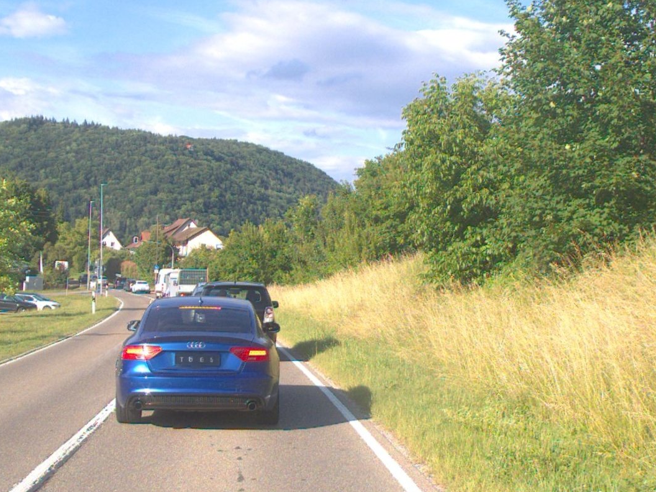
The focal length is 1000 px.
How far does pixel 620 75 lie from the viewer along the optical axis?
21190 millimetres

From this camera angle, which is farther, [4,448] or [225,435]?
[225,435]

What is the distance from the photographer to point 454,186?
2839 cm

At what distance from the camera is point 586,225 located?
20.7m

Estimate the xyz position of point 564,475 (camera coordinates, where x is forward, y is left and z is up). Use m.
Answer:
(7.65, -1.81, -1.67)

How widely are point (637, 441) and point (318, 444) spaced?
3.02 meters

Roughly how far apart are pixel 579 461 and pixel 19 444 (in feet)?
16.9

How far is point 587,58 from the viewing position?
20.4 m

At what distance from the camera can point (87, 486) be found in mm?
7566

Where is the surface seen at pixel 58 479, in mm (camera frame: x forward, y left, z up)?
(7840, 2136, -1764)

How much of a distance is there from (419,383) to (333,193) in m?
44.1

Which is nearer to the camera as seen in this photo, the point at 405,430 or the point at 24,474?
the point at 24,474

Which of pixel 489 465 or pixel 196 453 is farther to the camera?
pixel 196 453

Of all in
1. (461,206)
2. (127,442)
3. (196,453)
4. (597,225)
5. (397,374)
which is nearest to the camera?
(196,453)

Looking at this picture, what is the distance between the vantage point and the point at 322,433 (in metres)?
10.6

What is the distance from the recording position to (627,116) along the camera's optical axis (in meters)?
21.1

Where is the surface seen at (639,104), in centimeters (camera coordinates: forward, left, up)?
(2082, -637, 275)

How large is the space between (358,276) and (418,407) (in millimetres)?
30227

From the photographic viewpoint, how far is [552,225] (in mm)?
20311

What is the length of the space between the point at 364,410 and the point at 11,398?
4.70 meters

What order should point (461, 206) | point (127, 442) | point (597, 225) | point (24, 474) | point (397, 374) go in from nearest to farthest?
point (24, 474), point (127, 442), point (397, 374), point (597, 225), point (461, 206)

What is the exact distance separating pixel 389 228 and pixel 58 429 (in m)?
48.1

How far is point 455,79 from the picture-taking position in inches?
1154
